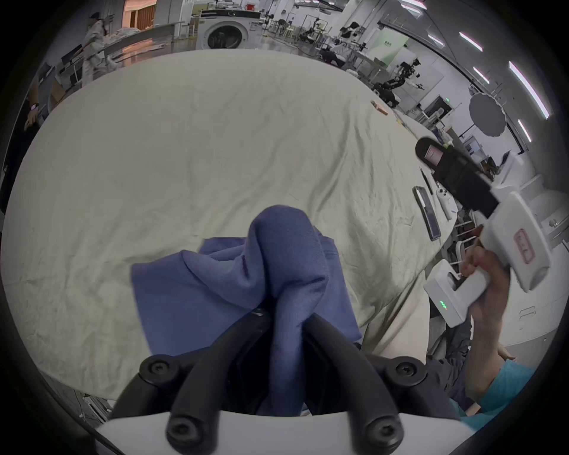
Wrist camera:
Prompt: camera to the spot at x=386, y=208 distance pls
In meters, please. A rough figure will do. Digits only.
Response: 0.31

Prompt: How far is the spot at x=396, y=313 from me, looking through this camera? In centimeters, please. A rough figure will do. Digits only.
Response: 31

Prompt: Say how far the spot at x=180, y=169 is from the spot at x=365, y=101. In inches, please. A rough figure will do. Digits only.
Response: 30

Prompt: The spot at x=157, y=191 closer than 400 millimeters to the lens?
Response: yes

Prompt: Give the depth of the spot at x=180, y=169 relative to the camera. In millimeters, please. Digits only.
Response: 202

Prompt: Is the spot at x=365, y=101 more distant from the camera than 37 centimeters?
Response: yes

